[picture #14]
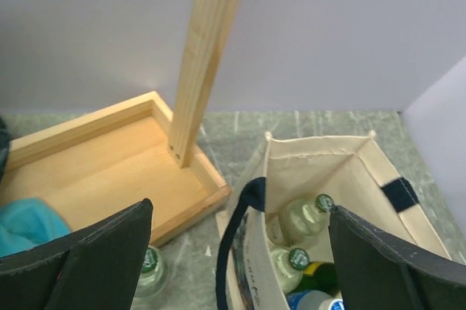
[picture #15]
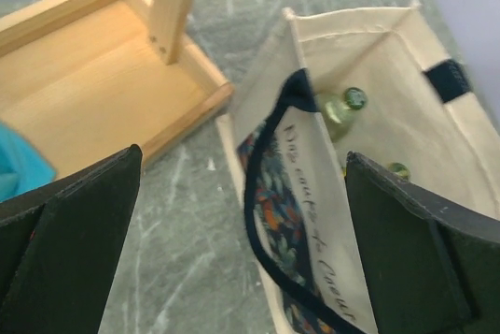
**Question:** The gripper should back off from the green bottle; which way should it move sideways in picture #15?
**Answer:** left

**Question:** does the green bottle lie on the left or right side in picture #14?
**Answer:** right

